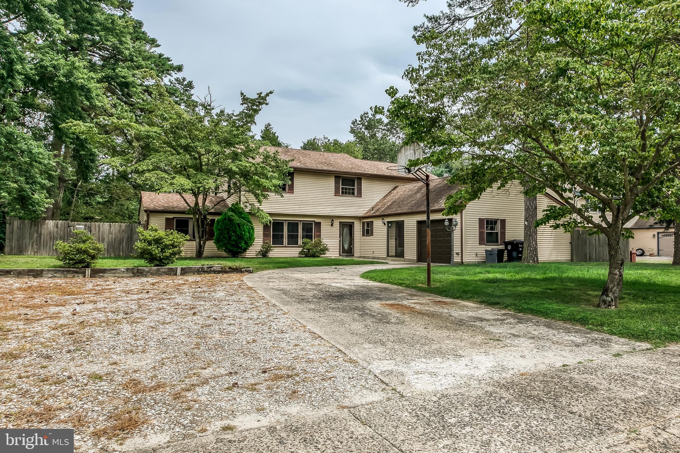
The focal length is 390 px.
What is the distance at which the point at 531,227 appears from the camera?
1645 centimetres

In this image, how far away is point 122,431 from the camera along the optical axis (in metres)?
2.55

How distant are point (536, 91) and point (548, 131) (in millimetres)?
757

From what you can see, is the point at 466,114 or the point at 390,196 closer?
the point at 466,114

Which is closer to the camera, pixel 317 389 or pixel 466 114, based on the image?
pixel 317 389

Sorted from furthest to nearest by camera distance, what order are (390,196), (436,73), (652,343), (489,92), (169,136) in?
(390,196) → (169,136) → (436,73) → (489,92) → (652,343)

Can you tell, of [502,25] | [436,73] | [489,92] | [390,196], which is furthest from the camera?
[390,196]

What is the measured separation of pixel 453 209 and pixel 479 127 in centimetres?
260

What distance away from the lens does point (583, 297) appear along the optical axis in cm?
805

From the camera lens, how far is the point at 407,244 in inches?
798

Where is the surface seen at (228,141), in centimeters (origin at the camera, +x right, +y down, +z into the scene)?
(-482, -369, 1686)

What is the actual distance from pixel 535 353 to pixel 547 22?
5.21 meters

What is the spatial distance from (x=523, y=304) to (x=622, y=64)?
14.7 feet

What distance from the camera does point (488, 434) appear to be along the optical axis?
2.54 meters

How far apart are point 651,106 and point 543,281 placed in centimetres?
538

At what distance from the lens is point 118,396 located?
3.12 m

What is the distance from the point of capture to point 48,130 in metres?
21.5

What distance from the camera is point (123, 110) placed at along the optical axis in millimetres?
19047

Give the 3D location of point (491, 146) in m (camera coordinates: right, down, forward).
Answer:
(2.92, -1.55, 7.50)

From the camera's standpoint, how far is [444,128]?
8008 millimetres

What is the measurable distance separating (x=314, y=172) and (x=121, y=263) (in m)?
11.0

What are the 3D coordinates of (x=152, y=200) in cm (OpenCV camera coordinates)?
(-1013, -140, 2105)

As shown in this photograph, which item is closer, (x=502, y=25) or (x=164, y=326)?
(x=164, y=326)
